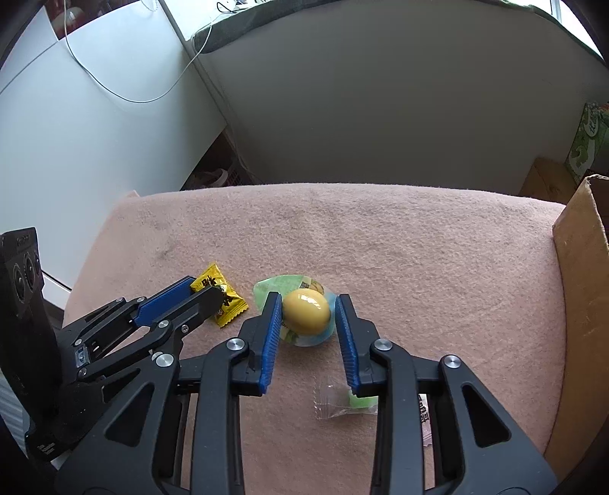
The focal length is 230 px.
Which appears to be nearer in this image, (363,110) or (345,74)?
(345,74)

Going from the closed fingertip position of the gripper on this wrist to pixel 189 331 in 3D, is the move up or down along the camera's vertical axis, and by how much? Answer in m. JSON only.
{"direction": "down", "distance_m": 0.018}

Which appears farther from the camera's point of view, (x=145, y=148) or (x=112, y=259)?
(x=145, y=148)

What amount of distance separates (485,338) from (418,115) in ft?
1.820

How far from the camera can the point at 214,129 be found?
1.999 feet

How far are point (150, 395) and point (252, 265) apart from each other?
12.5cm

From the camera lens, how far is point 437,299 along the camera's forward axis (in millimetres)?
121

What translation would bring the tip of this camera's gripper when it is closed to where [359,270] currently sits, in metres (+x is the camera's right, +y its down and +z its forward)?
(0.033, -0.018, 0.017)

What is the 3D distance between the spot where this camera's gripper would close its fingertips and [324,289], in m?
0.015

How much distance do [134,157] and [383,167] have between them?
0.660 meters

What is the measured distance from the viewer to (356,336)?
0.278 feet

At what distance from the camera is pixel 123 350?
8.3cm

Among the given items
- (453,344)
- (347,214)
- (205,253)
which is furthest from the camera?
(205,253)

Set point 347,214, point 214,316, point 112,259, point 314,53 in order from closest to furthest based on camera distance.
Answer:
point 214,316 → point 347,214 → point 112,259 → point 314,53

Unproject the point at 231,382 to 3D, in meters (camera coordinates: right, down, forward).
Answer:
(-0.023, 0.044, 0.061)

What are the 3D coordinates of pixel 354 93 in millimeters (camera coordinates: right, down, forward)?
(116, -353, 477)

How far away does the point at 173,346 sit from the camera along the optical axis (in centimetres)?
9.6

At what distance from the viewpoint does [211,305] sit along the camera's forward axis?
0.463ft

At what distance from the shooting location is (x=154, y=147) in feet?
1.414

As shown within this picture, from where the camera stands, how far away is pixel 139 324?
125mm

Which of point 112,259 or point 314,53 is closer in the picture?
point 112,259

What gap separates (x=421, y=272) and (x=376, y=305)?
0.035 meters

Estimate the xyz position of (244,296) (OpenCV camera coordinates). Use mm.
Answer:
(-43, 39, 159)

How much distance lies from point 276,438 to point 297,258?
122mm

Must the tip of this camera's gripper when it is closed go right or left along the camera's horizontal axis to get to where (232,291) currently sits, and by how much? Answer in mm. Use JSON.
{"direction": "left", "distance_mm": 52}

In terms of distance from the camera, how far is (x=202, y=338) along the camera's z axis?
0.150 meters

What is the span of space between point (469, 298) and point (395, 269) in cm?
5.3
